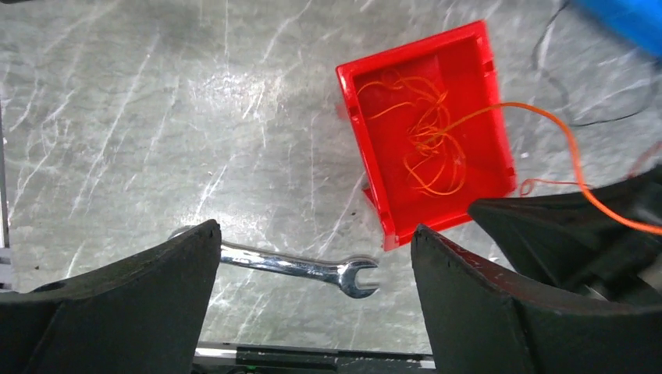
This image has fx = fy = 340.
Of pixel 644,287 and pixel 45,79, which has the smaller depth? Pixel 644,287
How far away from the viewer does pixel 238,230 sit? Say it as you would aloud. Three hundred fifty millimetres
At what distance from the camera does pixel 190,195 appear? Say it as you would aloud. Three hundred thirty-seven millimetres
What's the distance to pixel 395,82 from the camera position? Say it as you would aloud. Three hundred thirty millimetres
Measure how far pixel 238,230 and pixel 45,79 are from each other. Say it as you would aloud. Two hundred twenty millimetres
